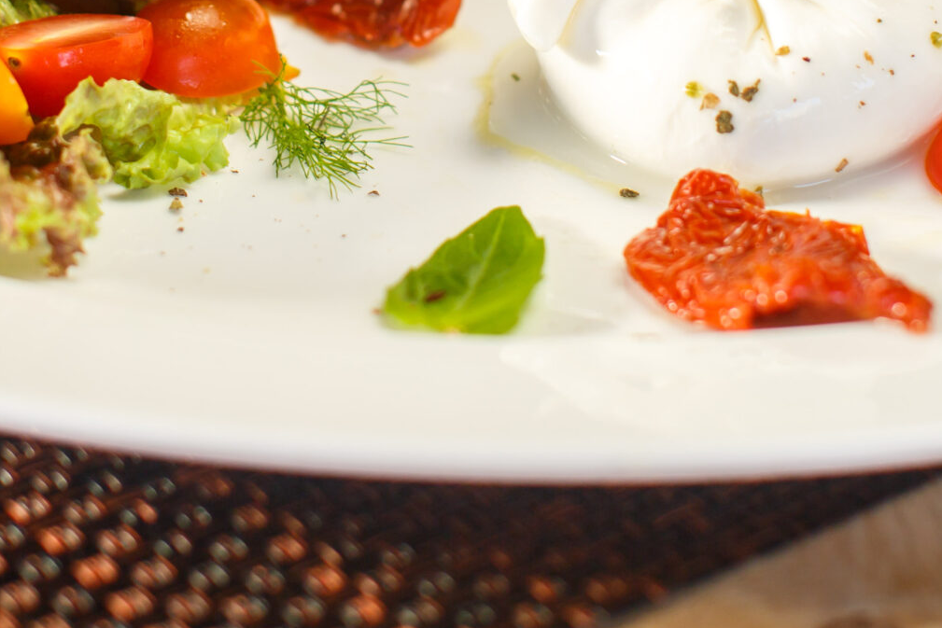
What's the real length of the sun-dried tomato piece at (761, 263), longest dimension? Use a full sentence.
The true length of the sun-dried tomato piece at (761, 263), not its pixel size, is 0.037 meters.
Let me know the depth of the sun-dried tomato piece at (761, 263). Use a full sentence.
The sun-dried tomato piece at (761, 263) appears at a camera distance of 0.388 meters.
